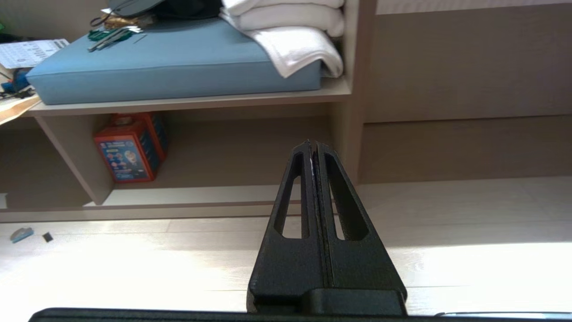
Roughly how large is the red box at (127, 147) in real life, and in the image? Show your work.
Real size ≈ 21.8 cm
Opposite edges: (114, 121), (144, 181)
Size in the image = sqrt((144 - 114)^2 + (181 - 121)^2) = 67 px
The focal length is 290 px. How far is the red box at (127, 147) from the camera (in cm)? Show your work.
Depth = focal length * real size / size in the image = 290 * 21.8 / 67 = 94.4 cm
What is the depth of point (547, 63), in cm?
113.7
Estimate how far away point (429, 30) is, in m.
1.072
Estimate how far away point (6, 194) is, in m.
0.999
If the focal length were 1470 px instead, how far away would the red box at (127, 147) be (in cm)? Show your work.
Depth = focal length * real size / size in the image = 1470 * 21.8 / 67 = 478.3 cm
